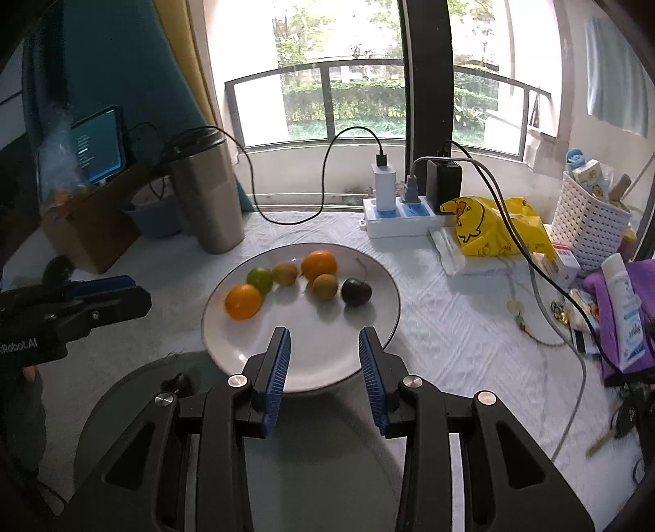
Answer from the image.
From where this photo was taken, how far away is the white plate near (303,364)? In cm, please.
19 cm

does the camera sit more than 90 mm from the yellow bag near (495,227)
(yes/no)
yes

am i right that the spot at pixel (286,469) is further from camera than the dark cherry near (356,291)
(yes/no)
no

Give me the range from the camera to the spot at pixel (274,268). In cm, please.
26 cm

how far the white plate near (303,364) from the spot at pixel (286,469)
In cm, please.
9 cm

